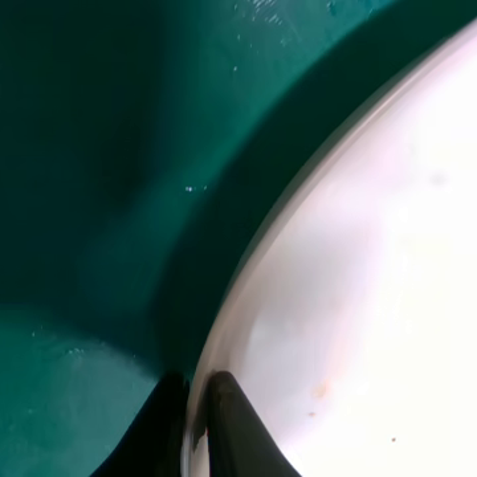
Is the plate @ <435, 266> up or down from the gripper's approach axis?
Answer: up
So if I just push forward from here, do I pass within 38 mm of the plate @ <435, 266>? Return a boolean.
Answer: false
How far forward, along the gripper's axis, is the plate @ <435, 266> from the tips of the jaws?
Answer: 1.4 cm
